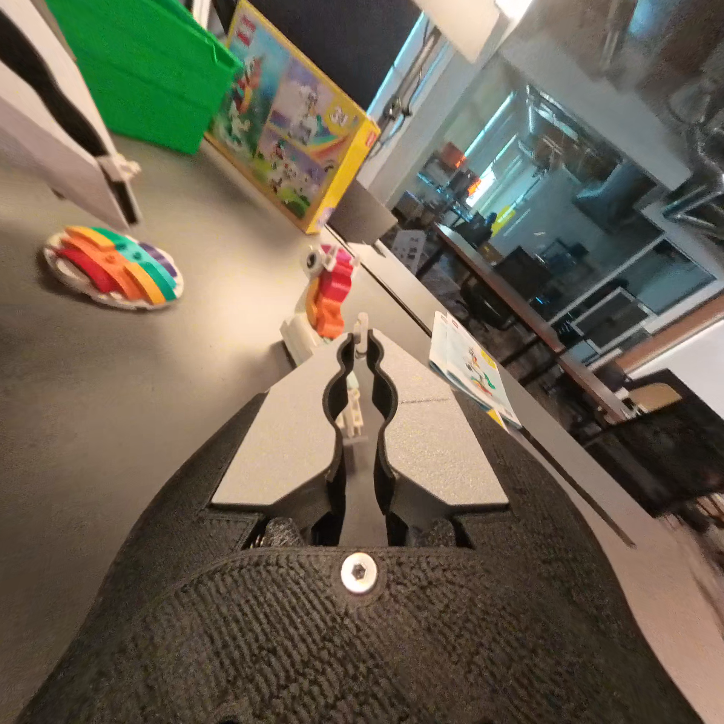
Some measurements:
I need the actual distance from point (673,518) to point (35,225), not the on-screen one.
About 3.66 m apart.

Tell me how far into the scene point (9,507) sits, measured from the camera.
Somewhere near 0.10 m.

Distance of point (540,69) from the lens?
About 3.72 m from the camera.

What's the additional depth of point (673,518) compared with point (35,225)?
Around 2.21 m, I think.

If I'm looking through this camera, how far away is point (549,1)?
The camera is 3.39 m from point (549,1).

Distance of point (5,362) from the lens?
The camera is 0.12 m from point (5,362).

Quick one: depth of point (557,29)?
It's roughly 3.56 m from the lens.

